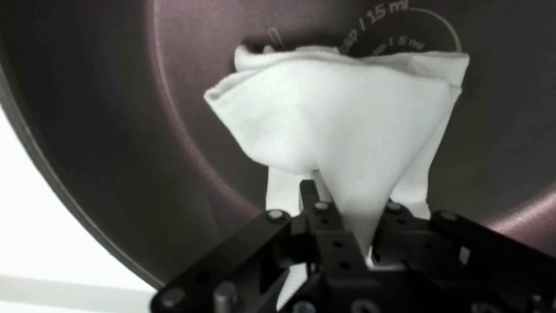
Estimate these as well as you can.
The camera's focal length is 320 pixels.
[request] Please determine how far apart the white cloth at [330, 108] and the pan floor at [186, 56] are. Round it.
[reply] 0.08 m
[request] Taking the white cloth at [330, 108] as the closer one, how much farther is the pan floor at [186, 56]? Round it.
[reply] 0.02 m
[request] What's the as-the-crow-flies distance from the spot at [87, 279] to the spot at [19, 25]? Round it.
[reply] 0.22 m
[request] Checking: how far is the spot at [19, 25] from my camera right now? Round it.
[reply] 0.11 m
